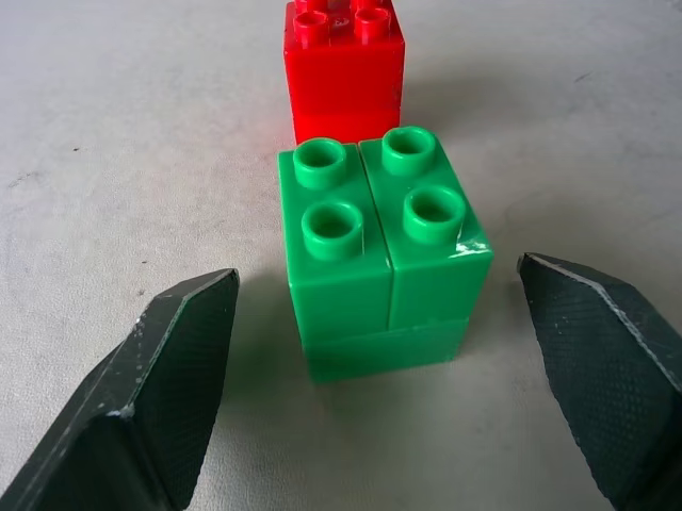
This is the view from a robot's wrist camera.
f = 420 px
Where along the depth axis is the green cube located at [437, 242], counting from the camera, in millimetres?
69 mm.
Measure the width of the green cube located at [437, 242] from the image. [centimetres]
1.6 cm.
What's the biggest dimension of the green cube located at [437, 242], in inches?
1.5 in.
